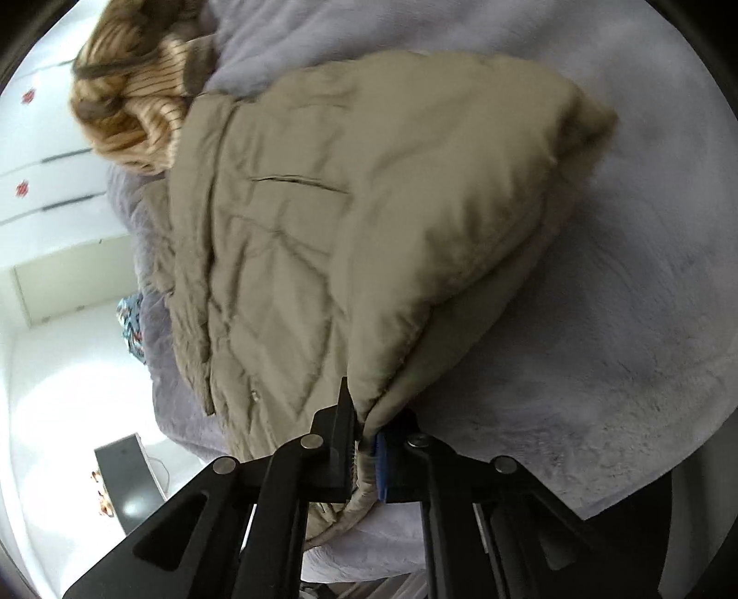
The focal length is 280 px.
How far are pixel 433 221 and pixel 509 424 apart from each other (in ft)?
0.31

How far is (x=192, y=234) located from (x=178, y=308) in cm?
21.9

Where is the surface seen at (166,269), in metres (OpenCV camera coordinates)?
(-0.356, -0.076, 0.428)

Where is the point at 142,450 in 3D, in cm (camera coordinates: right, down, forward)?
(-152.2, 97.2, 135.6)

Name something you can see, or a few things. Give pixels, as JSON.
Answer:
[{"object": "blanket", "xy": [622, 323]}, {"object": "knit garment", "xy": [133, 106]}, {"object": "jacket", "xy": [369, 208]}]

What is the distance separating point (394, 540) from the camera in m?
0.17

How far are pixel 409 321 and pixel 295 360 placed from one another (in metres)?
0.10

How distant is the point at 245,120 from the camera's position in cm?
18.6

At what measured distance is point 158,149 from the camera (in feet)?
1.25

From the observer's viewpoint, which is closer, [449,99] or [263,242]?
[449,99]

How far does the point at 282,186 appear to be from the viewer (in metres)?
0.16

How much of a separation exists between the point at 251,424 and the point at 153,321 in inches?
23.02

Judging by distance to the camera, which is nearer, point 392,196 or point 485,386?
point 392,196

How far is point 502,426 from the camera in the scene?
108 mm

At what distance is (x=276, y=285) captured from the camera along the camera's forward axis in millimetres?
168

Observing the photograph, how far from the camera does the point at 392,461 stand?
6.9 cm

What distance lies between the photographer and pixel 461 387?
119 mm
